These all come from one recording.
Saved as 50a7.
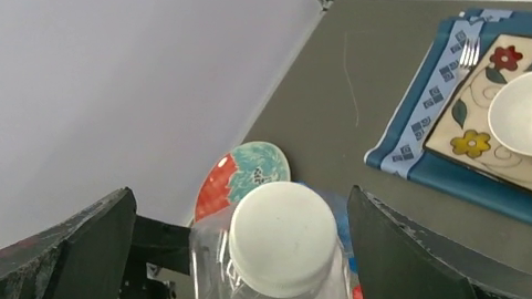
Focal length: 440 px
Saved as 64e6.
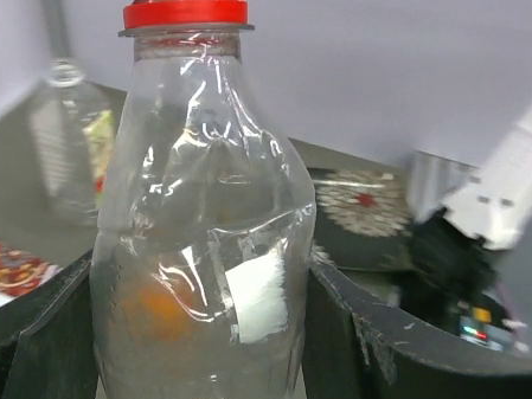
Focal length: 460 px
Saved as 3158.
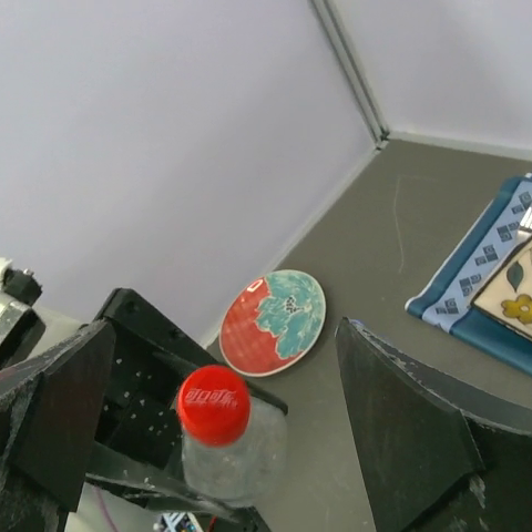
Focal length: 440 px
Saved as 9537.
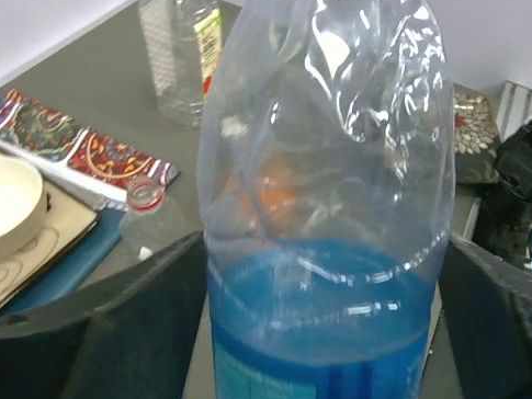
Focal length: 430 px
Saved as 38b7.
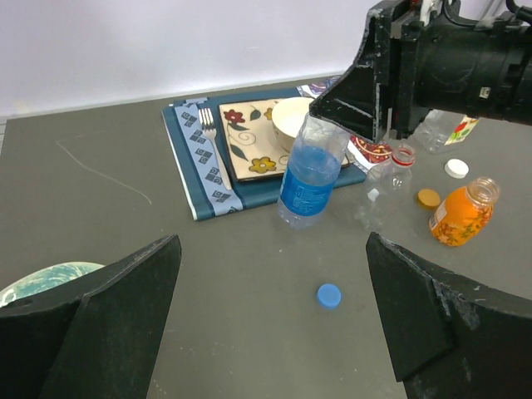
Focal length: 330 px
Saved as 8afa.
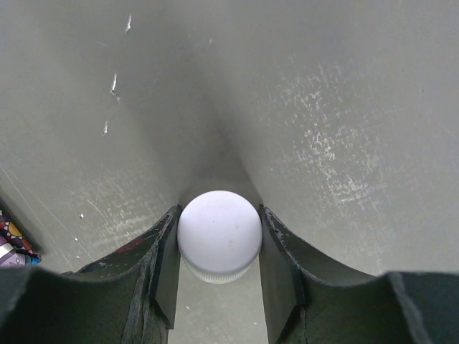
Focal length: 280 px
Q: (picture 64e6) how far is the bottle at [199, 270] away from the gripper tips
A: 1.9 inches
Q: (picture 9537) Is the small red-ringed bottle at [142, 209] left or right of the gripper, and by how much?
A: left 6.1 inches
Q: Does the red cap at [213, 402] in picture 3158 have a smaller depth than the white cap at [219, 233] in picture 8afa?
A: no
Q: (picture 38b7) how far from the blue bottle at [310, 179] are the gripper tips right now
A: 8.7 inches
